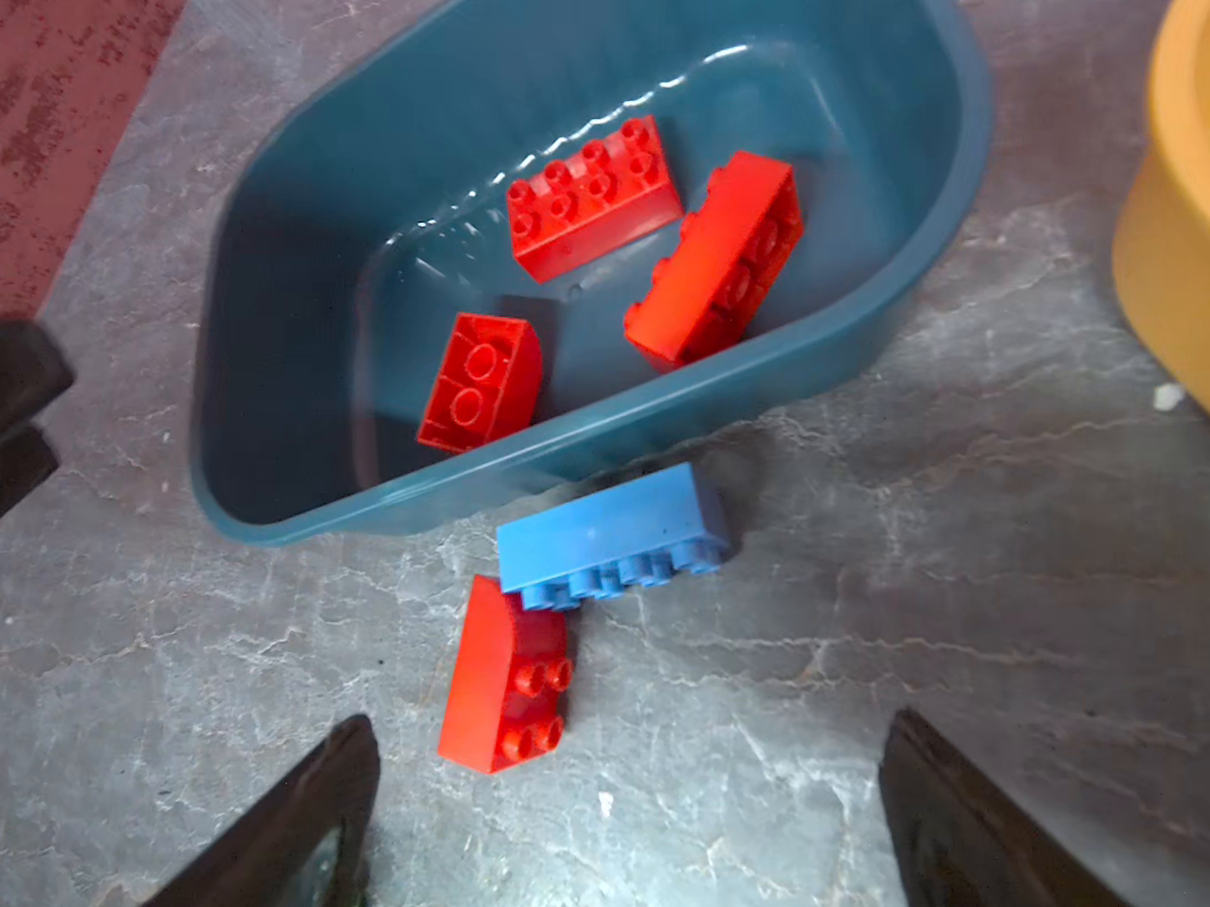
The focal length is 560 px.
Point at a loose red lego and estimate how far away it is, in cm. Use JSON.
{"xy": [506, 690], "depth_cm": 15.8}
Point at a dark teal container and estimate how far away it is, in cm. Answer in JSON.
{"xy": [870, 75], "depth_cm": 16.3}
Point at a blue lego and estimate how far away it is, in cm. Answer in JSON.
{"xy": [610, 525], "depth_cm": 15.8}
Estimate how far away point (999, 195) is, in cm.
16.8
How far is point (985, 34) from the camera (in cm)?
18.3
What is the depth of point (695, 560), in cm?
15.0
